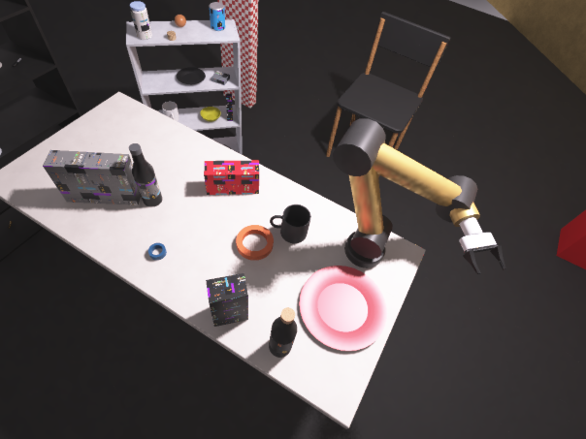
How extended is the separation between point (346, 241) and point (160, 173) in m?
0.66

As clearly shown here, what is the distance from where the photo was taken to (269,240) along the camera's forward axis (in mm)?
1098

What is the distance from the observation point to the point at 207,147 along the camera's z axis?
1.32 metres

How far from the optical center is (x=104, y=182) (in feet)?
3.47

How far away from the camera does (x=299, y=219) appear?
3.802 ft

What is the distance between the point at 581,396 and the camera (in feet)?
6.01

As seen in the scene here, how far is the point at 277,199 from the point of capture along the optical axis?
48.06 inches

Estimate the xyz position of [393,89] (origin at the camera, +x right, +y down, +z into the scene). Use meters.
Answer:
(0.649, -0.840, 2.366)

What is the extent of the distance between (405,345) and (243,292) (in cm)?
134.2

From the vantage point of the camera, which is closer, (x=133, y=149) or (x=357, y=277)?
(x=133, y=149)

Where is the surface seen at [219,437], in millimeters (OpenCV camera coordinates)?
(-316, 944, 1578)

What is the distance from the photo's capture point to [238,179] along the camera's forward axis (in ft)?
3.79

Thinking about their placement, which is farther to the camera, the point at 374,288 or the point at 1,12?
the point at 1,12

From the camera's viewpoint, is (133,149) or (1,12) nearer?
(133,149)

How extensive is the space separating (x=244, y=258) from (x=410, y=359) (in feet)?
4.00

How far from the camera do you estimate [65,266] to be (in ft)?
6.39

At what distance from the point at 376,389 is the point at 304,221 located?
3.528ft

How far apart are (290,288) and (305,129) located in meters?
1.92

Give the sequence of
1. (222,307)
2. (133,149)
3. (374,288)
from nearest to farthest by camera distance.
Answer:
(222,307) → (133,149) → (374,288)

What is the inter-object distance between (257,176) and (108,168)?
42.6 cm

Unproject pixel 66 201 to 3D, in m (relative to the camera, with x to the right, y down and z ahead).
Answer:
(-0.700, -0.057, 1.126)

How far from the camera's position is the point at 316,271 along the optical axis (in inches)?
41.94

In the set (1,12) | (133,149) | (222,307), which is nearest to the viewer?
(222,307)
